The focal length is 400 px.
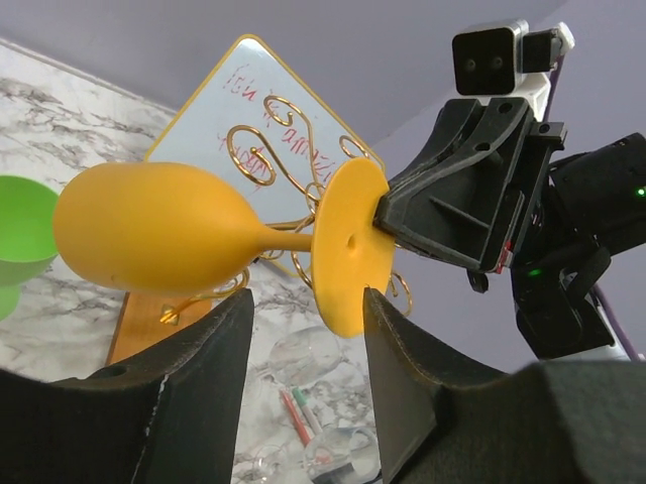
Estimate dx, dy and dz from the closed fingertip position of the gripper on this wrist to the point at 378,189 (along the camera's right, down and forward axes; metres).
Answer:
(0.030, -0.045, 0.030)

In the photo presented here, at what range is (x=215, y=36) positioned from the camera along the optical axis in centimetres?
66.4

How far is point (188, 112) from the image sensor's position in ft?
2.039

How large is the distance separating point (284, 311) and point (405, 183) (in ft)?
1.893

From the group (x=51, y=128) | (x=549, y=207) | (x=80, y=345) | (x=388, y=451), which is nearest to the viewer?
(x=388, y=451)

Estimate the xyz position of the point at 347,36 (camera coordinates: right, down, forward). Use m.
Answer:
(0.040, -0.393, 0.734)

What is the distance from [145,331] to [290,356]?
9.75 inches

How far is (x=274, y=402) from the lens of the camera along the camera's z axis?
62.6cm

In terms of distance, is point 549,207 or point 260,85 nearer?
point 549,207

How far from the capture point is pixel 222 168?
66.1cm

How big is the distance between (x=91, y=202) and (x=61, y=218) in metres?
0.025

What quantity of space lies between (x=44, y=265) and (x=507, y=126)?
377 mm

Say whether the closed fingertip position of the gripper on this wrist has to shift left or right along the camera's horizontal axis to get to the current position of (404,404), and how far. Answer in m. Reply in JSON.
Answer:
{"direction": "right", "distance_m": 0.021}

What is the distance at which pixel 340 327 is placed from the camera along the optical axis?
0.532ft

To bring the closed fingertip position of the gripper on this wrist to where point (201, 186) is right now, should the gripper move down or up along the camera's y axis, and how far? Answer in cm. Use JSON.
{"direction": "up", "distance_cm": 4.8}

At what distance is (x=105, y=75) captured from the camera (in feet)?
2.215

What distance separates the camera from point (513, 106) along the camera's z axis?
220 millimetres

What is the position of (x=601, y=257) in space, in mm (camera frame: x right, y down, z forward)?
(197, 8, 281)

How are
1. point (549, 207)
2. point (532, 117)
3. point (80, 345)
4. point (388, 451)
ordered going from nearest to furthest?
1. point (388, 451)
2. point (532, 117)
3. point (549, 207)
4. point (80, 345)

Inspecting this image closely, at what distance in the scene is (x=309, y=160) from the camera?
2.320 feet

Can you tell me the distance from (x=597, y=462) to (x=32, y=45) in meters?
0.807

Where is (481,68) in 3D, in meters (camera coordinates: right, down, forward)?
(0.100, -0.116, 0.253)

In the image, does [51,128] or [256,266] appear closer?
[51,128]

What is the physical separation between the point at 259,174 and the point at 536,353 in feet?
1.671

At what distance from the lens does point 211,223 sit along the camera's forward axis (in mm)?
181

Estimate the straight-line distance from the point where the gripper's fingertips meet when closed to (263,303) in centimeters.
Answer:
57.6

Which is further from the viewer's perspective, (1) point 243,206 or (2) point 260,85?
(2) point 260,85
